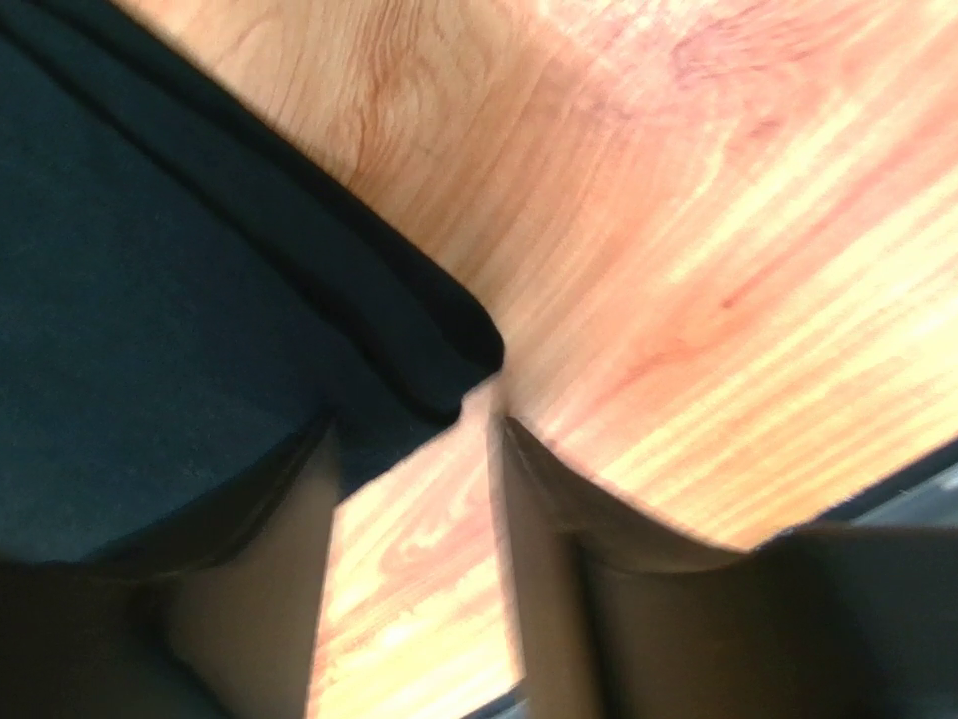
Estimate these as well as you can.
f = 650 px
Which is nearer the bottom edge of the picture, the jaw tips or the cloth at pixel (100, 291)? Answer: The jaw tips are nearer the bottom of the picture than the cloth at pixel (100, 291).
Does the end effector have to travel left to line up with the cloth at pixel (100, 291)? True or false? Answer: true
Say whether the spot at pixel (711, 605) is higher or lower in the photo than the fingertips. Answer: In the photo, the spot at pixel (711, 605) appears lower than the fingertips.
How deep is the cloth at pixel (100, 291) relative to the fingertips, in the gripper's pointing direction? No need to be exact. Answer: The cloth at pixel (100, 291): 0.01m.
